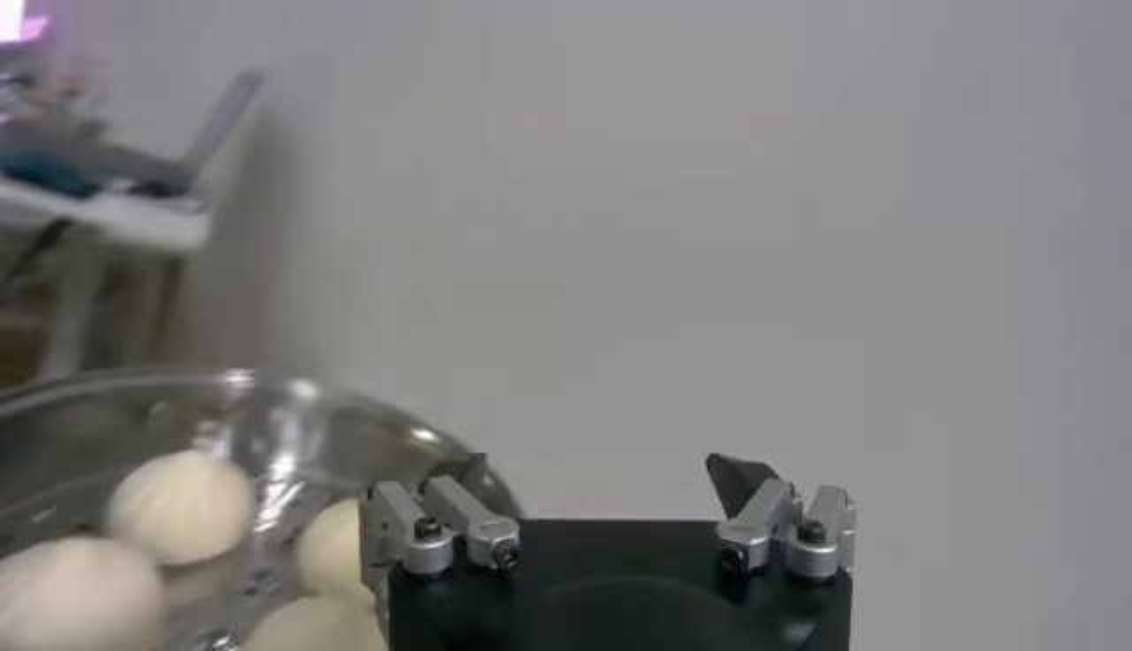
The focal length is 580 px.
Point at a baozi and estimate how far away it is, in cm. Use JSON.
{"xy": [177, 505], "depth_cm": 33.4}
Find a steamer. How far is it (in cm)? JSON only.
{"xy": [264, 398], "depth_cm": 44.3}
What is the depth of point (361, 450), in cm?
46.9
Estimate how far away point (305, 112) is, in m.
1.12
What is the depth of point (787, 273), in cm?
48.4
